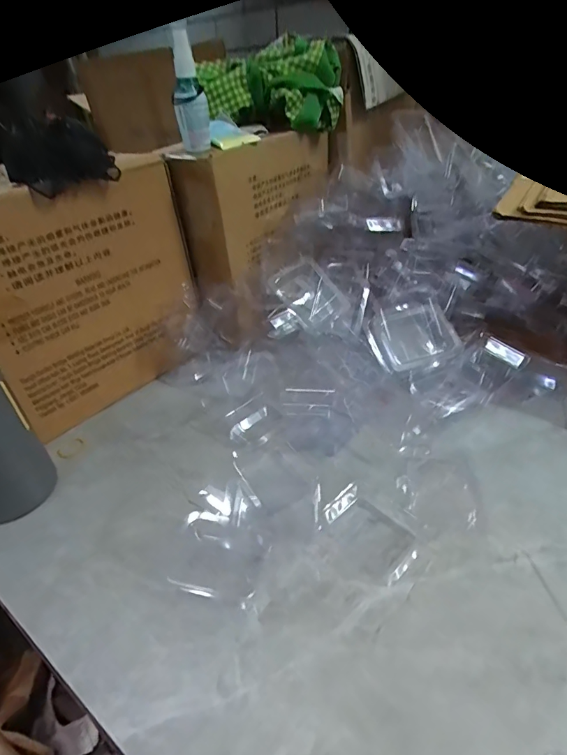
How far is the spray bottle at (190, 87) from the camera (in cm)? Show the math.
Endpoints: (172, 22), (201, 153)
Real size ~ 15.6 cm
Size in the image = sqrt((201 - 172)**2 + (153 - 22)**2) = 134 px
Focal length ~ 430 px
Depth = focal length * real size / size in the image = 430 * 15.6 / 134 = 50.1 cm
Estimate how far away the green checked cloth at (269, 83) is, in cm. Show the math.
Endpoints: (198, 82), (340, 82)
Real size ~ 20.2 cm
Size in the image = 340 - 198 = 142 px
Depth = focal length * real size / size in the image = 430 * 20.2 / 142 = 61.2 cm
